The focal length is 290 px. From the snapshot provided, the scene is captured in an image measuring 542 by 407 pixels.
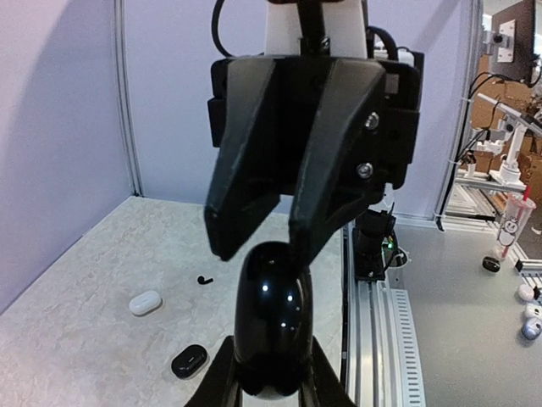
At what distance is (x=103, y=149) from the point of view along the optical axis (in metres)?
0.793

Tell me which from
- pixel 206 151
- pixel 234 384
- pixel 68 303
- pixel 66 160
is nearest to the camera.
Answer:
pixel 234 384

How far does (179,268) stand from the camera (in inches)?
24.39

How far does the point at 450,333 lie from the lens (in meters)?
0.439

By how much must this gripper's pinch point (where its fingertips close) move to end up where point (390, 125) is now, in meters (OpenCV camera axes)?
(0.058, -0.088, 0.034)

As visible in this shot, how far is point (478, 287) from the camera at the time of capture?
0.537 meters

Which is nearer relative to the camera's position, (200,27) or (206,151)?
(200,27)

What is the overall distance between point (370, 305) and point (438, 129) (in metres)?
0.511

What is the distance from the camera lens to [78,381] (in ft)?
1.119

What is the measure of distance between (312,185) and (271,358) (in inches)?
1.85

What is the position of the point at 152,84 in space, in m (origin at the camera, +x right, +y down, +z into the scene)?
(-0.364, -0.360, 0.805)

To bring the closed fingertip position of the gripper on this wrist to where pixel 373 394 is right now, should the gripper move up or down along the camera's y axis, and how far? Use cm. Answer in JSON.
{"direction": "down", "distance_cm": 24.7}

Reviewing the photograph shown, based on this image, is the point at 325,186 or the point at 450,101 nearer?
the point at 325,186

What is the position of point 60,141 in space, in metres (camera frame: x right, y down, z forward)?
(-0.546, -0.153, 0.613)

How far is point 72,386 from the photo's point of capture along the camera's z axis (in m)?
0.330

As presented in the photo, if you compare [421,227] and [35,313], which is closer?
[35,313]

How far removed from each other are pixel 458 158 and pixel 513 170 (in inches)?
25.49

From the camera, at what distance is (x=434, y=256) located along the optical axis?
25.65 inches

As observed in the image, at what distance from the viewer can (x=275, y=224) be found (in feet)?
2.577

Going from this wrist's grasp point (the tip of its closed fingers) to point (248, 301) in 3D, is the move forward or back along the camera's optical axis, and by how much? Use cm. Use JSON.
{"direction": "back", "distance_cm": 2.3}

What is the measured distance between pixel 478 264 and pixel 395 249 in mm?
246

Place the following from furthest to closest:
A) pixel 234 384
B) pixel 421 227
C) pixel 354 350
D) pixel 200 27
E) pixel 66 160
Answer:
pixel 421 227, pixel 200 27, pixel 66 160, pixel 354 350, pixel 234 384

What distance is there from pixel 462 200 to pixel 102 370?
47.03 inches

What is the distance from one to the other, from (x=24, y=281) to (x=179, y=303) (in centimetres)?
42.4

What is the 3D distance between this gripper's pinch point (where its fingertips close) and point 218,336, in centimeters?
42.3

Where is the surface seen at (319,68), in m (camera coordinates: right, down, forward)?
(0.021, -0.053, 0.108)

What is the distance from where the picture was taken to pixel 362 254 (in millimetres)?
633
